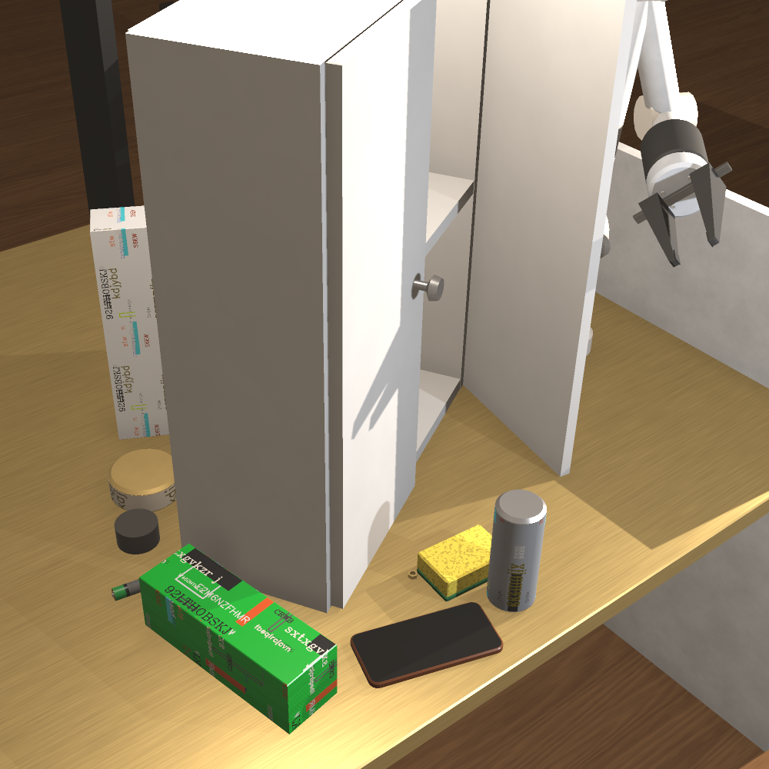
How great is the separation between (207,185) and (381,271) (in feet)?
0.64

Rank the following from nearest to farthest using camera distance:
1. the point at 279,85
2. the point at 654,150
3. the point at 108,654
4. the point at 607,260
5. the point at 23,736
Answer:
the point at 279,85 < the point at 23,736 < the point at 108,654 < the point at 654,150 < the point at 607,260

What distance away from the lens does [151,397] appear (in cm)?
146.6

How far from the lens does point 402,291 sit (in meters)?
1.20

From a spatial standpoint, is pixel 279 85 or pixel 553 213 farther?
pixel 553 213

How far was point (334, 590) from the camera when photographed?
1.25m

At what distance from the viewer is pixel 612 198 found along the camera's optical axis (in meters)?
1.72

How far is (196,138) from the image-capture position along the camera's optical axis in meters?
0.99

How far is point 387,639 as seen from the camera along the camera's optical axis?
121.9 centimetres

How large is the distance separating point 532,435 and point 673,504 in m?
0.19

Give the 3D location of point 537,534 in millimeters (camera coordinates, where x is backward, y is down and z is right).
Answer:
(-1202, 153, 156)

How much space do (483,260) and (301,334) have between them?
0.46 meters

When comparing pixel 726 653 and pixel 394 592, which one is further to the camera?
pixel 726 653

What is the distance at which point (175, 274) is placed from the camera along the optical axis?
3.540 ft

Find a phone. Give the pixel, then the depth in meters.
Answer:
(425, 644), 1.214 meters

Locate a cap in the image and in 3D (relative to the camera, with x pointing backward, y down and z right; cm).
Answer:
(137,531), at (-131.8, 16.5, -27.6)

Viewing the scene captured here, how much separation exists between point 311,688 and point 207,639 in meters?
0.12

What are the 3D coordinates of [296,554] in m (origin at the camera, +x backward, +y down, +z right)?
(-1.226, 0.177, -0.092)

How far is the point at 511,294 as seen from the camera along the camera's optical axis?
1.43 meters
